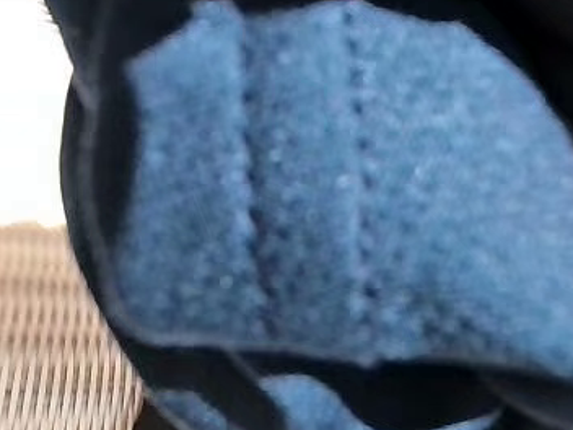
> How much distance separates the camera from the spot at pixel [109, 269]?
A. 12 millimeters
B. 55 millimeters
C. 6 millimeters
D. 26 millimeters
B. 55 millimeters
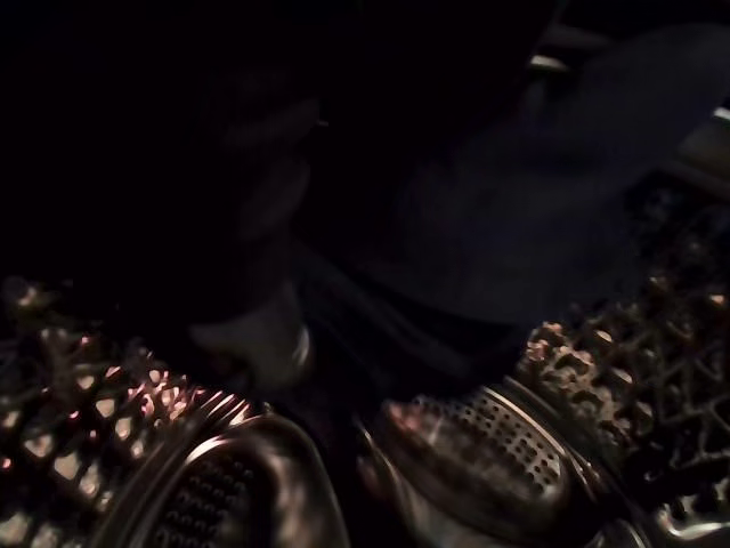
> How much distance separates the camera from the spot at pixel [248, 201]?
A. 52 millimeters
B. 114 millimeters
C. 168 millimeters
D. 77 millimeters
D. 77 millimeters
